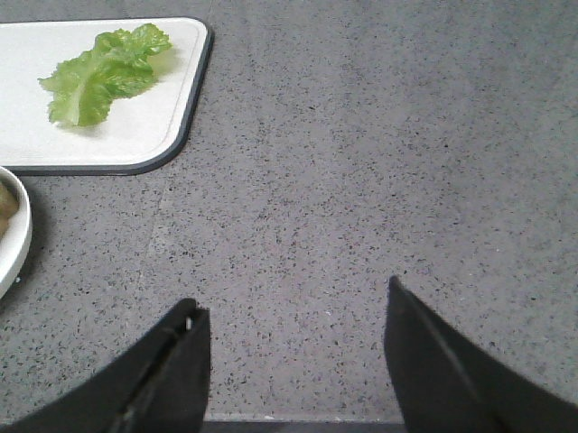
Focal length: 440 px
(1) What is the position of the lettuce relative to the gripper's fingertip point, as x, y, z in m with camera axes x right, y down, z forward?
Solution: -0.174, -0.164, 0.323
